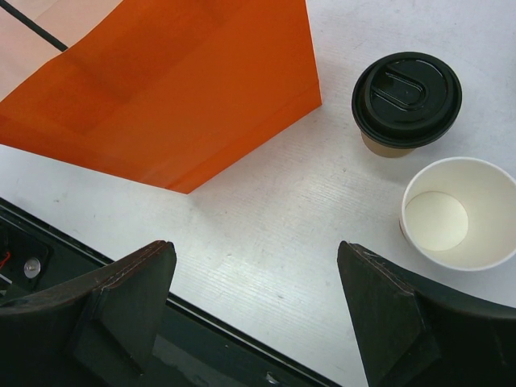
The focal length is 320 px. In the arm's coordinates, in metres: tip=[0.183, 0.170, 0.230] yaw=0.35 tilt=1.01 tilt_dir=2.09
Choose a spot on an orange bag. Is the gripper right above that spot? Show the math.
Orange bag: at (176, 86)
Going straight down, the gripper lands at: (304, 231)
Gap right in the image ~ -0.066 m
Gap up in the image ~ 0.099 m
Image right, in the arm's axes = (cos(yaw), sin(yaw)) = (cos(0.35), sin(0.35)) = (0.939, 0.343)
Image up, in the arm's axes = (-sin(yaw), cos(yaw)) = (-0.343, 0.939)
Move = gap right * image right + gap up * image up = -0.066 * (0.939, 0.343) + 0.099 * (-0.343, 0.939) = (-0.096, 0.070) m
Goal = tip + move = (0.183, 0.170) + (-0.096, 0.070) = (0.087, 0.240) m
Length of the move = sqrt((-0.096)**2 + 0.070**2) = 0.119 m
Lined up (within 0.02 m)? 0.119 >= 0.02, so no
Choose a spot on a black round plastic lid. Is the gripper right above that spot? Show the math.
Black round plastic lid: at (407, 94)
Going straight down, the gripper lands at: (304, 231)
Gap right in the image ~ 0.099 m
Gap up in the image ~ 0.115 m
Image right, in the arm's axes = (cos(yaw), sin(yaw)) = (cos(0.35), sin(0.35)) = (0.939, 0.343)
Image up, in the arm's axes = (-sin(yaw), cos(yaw)) = (-0.343, 0.939)
Move = gap right * image right + gap up * image up = 0.099 * (0.939, 0.343) + 0.115 * (-0.343, 0.939) = (0.054, 0.142) m
Goal = tip + move = (0.183, 0.170) + (0.054, 0.142) = (0.237, 0.312) m
Length of the move = sqrt(0.054**2 + 0.142**2) = 0.152 m
Lined up (within 0.02 m)? 0.152 >= 0.02, so no
